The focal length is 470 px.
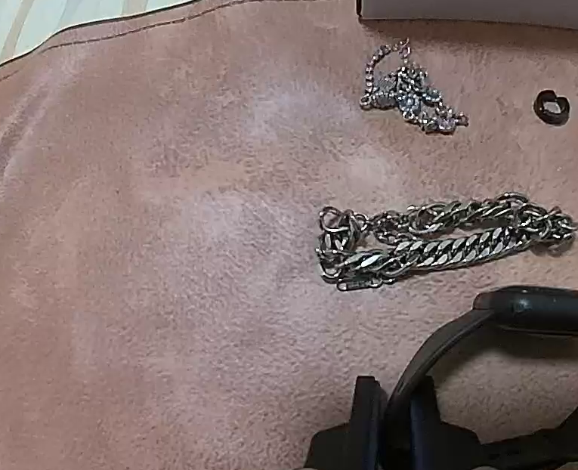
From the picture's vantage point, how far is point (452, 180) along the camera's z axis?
14.0cm

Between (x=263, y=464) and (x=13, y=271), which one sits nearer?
(x=263, y=464)

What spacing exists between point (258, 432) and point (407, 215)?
0.257ft

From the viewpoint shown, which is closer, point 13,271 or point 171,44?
point 13,271

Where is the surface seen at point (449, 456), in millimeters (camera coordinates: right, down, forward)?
(30, 43, 79)

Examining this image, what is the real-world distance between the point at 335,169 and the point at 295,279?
0.038 meters

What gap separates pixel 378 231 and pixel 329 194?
0.020m

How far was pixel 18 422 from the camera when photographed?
138 millimetres

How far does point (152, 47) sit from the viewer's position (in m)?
0.179

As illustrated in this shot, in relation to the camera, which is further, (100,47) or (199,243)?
(100,47)

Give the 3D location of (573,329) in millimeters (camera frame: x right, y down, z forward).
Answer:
(71, 24, 99)

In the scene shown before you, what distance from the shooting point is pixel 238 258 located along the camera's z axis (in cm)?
14.3

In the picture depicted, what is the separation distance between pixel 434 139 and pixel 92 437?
150 mm

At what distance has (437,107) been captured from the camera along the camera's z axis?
149 millimetres

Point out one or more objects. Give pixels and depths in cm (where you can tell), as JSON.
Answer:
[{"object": "pink mat", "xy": [122, 322], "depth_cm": 14.3}, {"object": "sparkly chain", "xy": [409, 91]}, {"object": "thick silver chain", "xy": [440, 239]}, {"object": "black watch", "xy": [568, 360], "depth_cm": 11.3}]

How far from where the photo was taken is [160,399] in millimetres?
133

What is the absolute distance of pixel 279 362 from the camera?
131 millimetres

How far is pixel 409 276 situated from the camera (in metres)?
0.132
